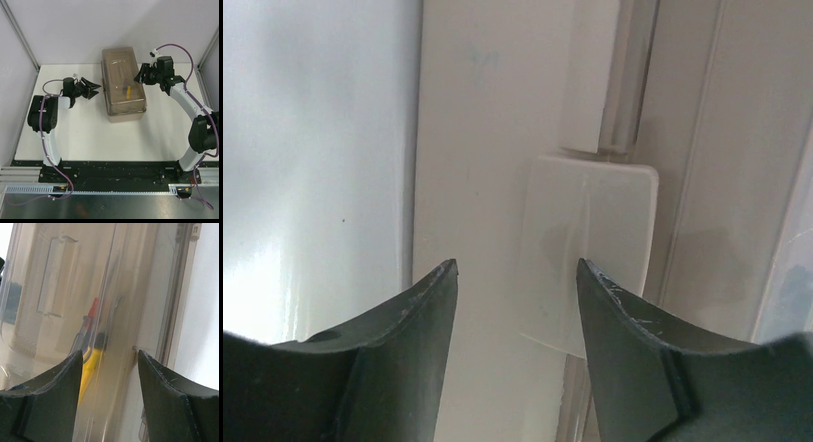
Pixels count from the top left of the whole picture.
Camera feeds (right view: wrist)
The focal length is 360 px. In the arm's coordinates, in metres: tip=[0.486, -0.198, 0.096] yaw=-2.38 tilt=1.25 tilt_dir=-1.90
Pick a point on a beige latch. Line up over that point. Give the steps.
Beige latch: at (591, 250)
Where the gripper would land: (516, 267)
Offset right in the picture ≈ 0.011 m
Offset up in the picture ≈ 0.007 m
Picture right, in the arm's axes = (cos(yaw), sin(yaw)) = (cos(-2.38), sin(-2.38)) = (-0.724, -0.690)
Picture up, in the arm's axes = (-sin(yaw), cos(yaw)) = (0.690, -0.724)
Move = offset right × picture right + offset up × picture up = 0.011 × (-0.724, -0.690) + 0.007 × (0.690, -0.724) = (-0.003, -0.013) m
Goal = tip + move = (0.486, -0.198) + (-0.003, -0.013) = (0.483, -0.211) m
Distance to move = √((-0.003)² + (-0.013)²) = 0.013 m
Lined up to begin with (within 0.02 m)? 0.013 < 0.02, so yes
